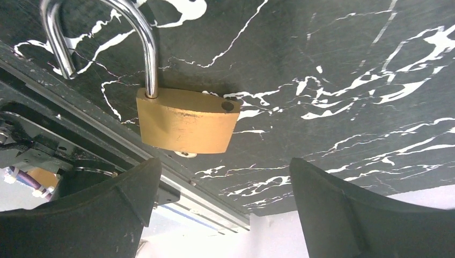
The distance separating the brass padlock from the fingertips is 3 centimeters.
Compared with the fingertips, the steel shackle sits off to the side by 8 centimeters left.
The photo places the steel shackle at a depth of 12 centimeters.
